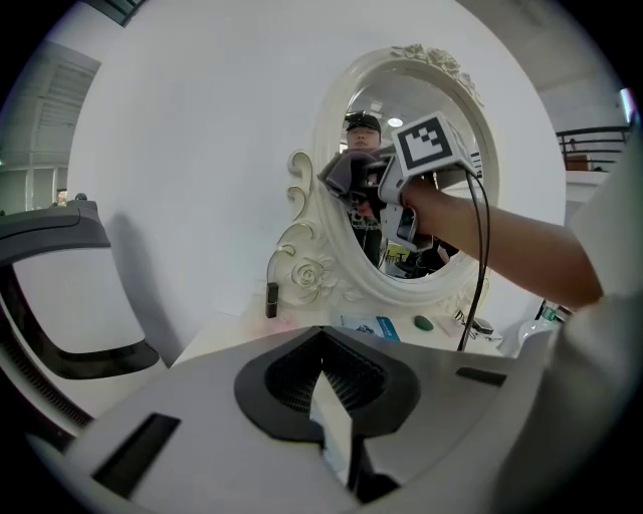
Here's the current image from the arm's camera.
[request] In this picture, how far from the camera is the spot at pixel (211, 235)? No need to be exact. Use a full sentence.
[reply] The spot at pixel (211, 235) sits 30 centimetres from the camera.
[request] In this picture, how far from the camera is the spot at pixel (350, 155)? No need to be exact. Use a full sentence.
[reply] The spot at pixel (350, 155) sits 20 centimetres from the camera.
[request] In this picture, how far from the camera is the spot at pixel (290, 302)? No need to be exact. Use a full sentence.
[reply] The spot at pixel (290, 302) sits 32 centimetres from the camera.
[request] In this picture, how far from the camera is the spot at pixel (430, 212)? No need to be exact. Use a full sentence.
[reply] The spot at pixel (430, 212) sits 17 centimetres from the camera.
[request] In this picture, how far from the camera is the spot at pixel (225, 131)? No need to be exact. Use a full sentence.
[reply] The spot at pixel (225, 131) sits 23 centimetres from the camera.
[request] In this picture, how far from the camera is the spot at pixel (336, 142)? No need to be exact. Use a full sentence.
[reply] The spot at pixel (336, 142) sits 24 centimetres from the camera.
